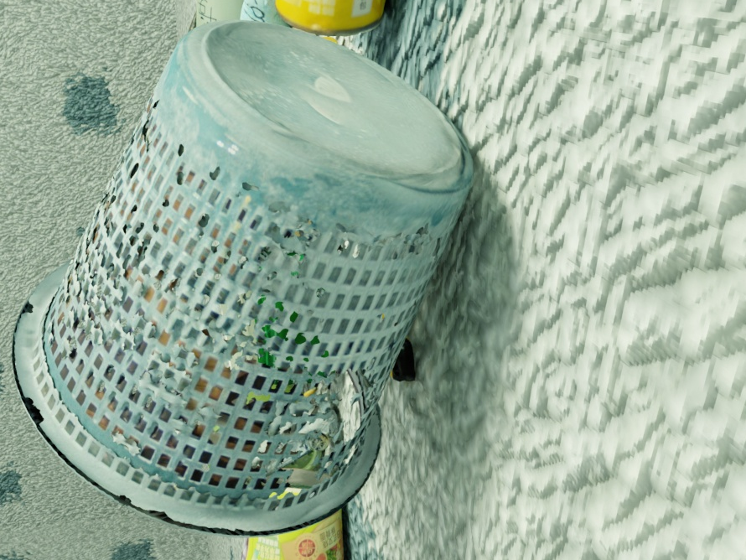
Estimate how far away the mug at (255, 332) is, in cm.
80.4
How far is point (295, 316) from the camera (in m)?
0.646
